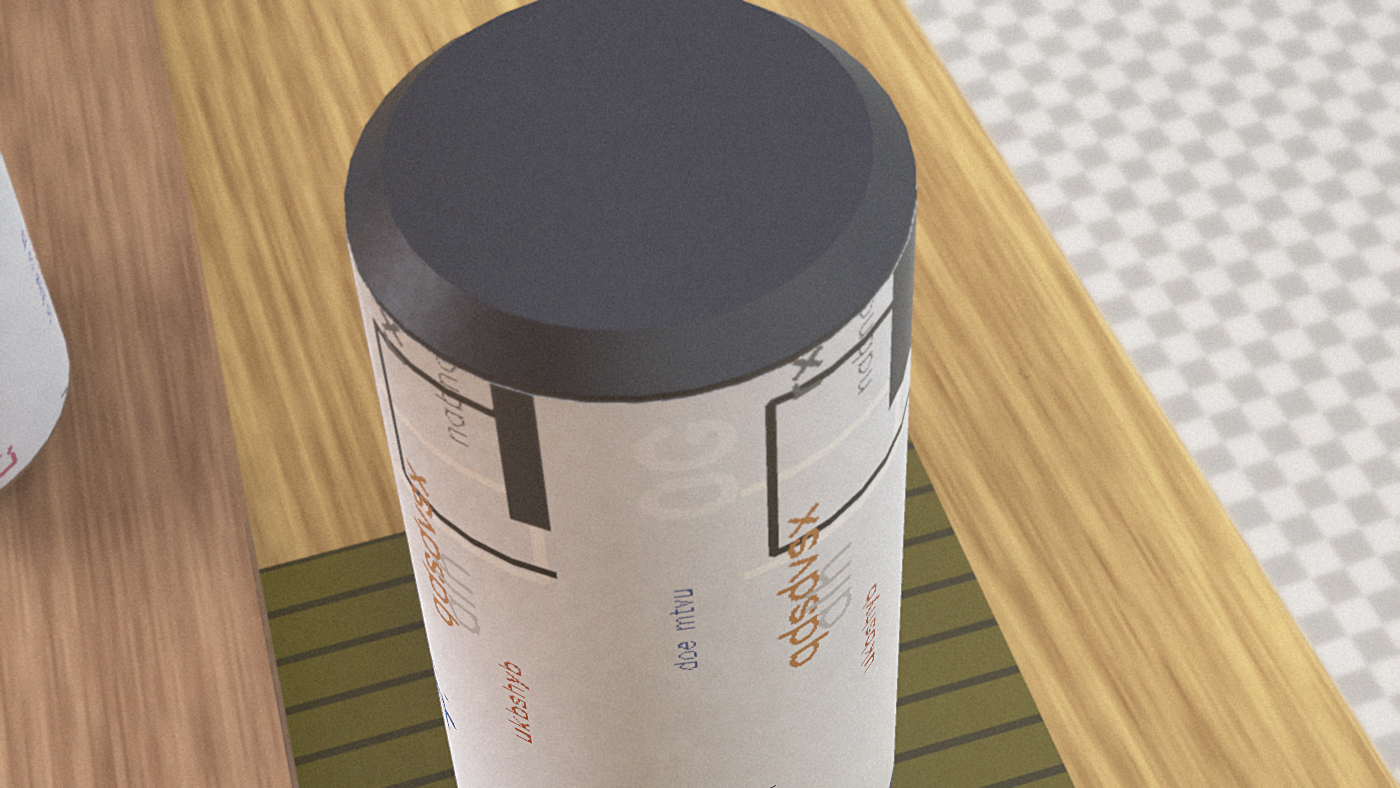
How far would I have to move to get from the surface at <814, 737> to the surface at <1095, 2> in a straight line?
~131.2 centimetres
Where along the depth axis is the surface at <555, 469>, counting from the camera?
~22.8 centimetres
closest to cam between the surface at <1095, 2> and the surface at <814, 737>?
The surface at <814, 737>
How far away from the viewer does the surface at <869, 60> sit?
~43.7 centimetres
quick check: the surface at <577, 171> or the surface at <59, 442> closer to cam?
The surface at <577, 171>
